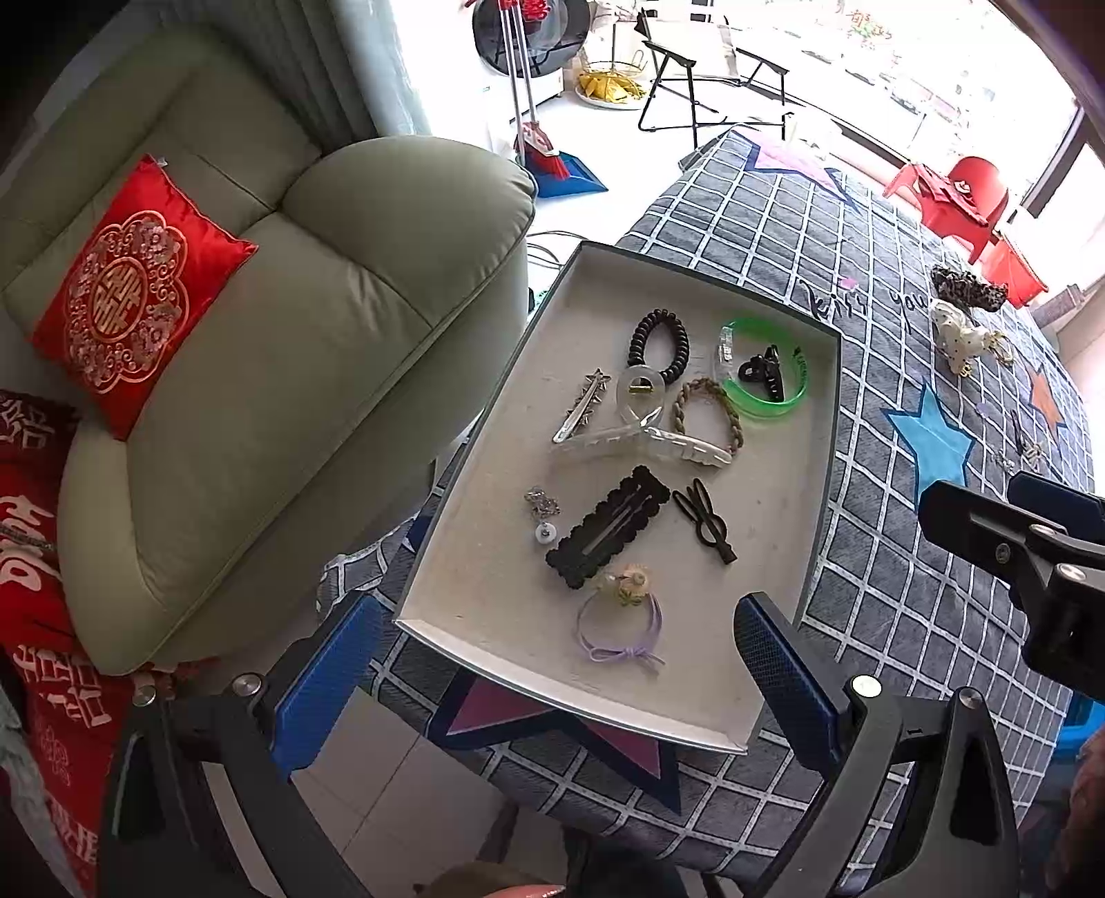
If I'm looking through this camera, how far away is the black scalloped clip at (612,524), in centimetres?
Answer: 24.9
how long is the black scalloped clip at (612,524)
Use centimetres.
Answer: 8.2
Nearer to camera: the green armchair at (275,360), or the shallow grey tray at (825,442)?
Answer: shallow grey tray
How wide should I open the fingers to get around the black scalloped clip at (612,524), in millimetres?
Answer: 28
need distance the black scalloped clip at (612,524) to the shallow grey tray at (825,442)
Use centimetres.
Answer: 15.4
